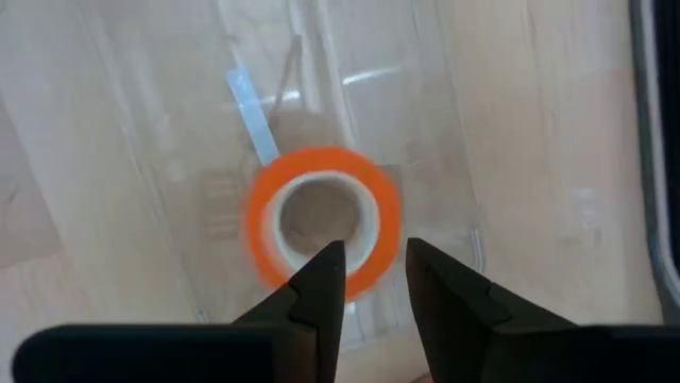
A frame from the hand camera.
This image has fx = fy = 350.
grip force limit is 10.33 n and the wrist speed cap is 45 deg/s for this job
please estimate depth for the orange tape near (321,219)
~16.5 centimeters.
How far does the camera sit from the spot at pixel (115,27)?
~14.2 centimeters.
Work out whether the spot at pixel (460,281) or the spot at pixel (383,212) is the more distant one.
The spot at pixel (383,212).
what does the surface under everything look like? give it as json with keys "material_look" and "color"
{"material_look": "wood", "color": "light tan"}
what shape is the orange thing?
a round ring
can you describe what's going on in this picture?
a black two-fingered gripper is reaching down toward an orange roll with a white core. the roll sits in or on something clear and plastic-looking, with a light blue strip beside it. underneath is a pale wood-look surface, and there's a dark object with a grey rim at the right edge.
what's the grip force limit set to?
10.33 n
i need the depth for the spot at pixel (536,38)
~17.2 centimeters.
